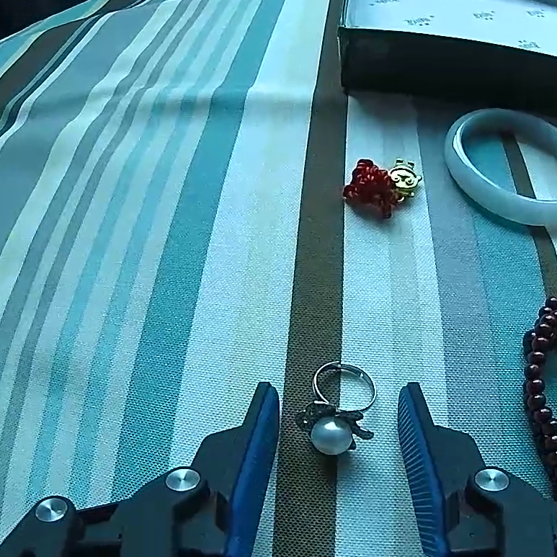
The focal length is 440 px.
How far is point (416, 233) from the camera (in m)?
0.16
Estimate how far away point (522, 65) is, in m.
0.19
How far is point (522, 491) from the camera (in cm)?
7.2
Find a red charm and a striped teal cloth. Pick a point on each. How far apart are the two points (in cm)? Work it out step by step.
Red charm: at (373, 187), depth ≈ 16.3 cm
Striped teal cloth: at (105, 230), depth ≈ 16.4 cm
Offset across the image ≈ 11.0 cm
Depth offset = 16.4 - 16.3 = 0.1 cm
Distance = √(offset across the image² + depth offset²) = √(11.0² + 0.1²) = 11.0 cm
